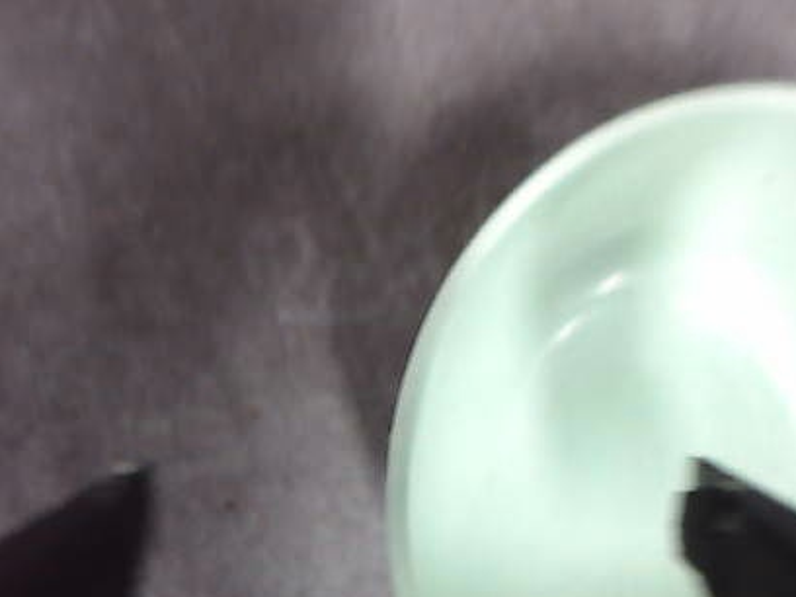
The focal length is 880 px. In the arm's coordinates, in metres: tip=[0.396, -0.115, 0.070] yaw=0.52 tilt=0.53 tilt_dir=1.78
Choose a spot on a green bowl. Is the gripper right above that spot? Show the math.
Green bowl: at (761, 279)
Where the gripper would land: (412, 488)
Offset right in the picture ≈ 0.083 m
Offset up in the picture ≈ 0.041 m
Picture right, in the arm's axes = (cos(yaw), sin(yaw)) = (cos(0.52), sin(0.52)) = (0.868, 0.497)
Picture up, in the arm's axes = (-sin(yaw), cos(yaw)) = (-0.497, 0.868)
Move = offset right × picture right + offset up × picture up = 0.083 × (0.868, 0.497) + 0.041 × (-0.497, 0.868) = (0.052, 0.077) m
Goal = tip + move = (0.396, -0.115) + (0.052, 0.077) = (0.448, -0.038) m
Length of the move = √(0.052² + 0.077²) = 0.093 m
Lined up (within 0.02 m)? 0.093 ≥ 0.02, so no
